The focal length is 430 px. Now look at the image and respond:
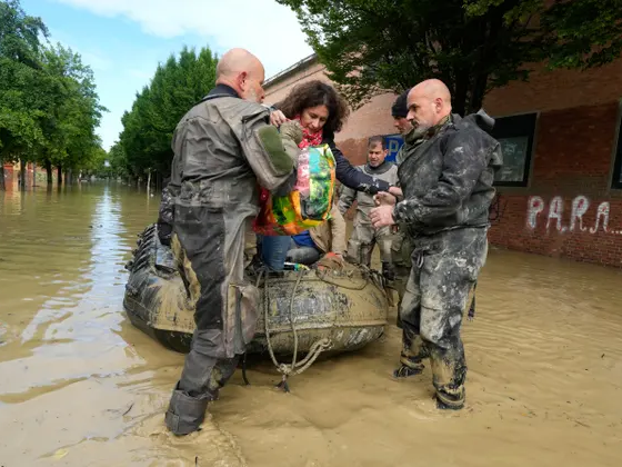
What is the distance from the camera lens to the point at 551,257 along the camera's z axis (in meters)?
9.63

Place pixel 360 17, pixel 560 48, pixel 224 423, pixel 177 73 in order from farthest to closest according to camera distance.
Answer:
pixel 177 73 > pixel 360 17 > pixel 560 48 > pixel 224 423

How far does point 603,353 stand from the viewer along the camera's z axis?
12.8 ft

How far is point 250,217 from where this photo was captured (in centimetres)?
237

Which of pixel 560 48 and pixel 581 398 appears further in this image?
pixel 560 48

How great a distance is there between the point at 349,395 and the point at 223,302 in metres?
1.17

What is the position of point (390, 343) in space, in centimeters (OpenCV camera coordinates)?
(71, 99, 389)

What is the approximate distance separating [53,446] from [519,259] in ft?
30.2

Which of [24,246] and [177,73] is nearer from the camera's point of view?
[24,246]

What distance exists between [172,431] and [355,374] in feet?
4.62

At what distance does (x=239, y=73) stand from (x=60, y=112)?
1087 inches

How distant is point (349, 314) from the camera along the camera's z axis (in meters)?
3.12

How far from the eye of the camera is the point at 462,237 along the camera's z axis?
2.64m

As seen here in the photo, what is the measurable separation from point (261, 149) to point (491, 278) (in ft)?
19.9

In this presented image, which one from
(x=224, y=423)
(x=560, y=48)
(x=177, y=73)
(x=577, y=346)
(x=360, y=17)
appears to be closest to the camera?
(x=224, y=423)

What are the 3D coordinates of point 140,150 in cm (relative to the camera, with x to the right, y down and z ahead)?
(-1600, -775, 3976)

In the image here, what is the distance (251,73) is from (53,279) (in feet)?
14.0

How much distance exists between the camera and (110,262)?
21.3ft

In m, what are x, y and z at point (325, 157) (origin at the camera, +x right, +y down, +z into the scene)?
(0.08, -0.44, 2.50)

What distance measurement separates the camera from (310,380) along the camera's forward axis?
3.03 metres

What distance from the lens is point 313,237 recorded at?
4.08 meters

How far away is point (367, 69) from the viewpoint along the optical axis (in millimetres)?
11114

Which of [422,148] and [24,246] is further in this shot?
[24,246]
